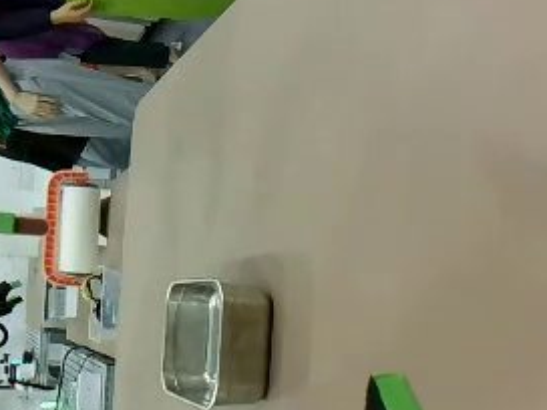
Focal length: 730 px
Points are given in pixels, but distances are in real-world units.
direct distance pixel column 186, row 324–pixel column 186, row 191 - 228 mm.
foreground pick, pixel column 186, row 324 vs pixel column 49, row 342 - Pixel column 186, row 324.
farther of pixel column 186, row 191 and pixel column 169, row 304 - Pixel column 186, row 191.
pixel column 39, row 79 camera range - 2688 mm.
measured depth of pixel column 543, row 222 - 387 mm.
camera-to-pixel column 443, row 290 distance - 463 mm.
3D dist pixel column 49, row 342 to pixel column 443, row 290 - 3789 mm.
